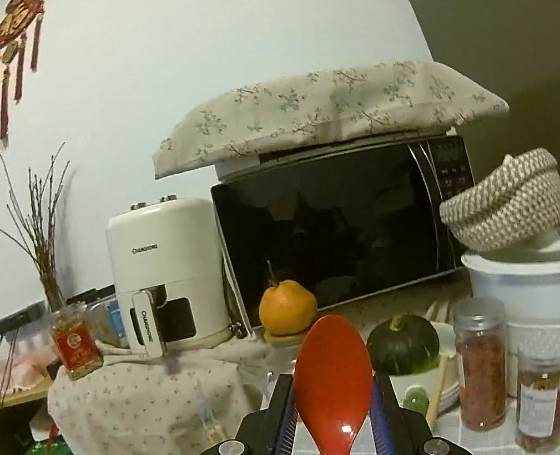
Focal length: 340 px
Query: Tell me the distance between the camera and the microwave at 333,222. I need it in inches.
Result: 21.0 inches
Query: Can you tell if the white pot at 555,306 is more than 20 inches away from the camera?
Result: no
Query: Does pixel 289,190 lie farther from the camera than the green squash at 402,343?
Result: yes
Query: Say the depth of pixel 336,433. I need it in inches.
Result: 3.7 inches
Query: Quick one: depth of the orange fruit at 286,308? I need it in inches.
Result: 16.7 inches
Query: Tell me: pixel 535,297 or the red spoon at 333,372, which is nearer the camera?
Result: the red spoon at 333,372
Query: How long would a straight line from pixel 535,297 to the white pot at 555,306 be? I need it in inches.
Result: 0.9 inches
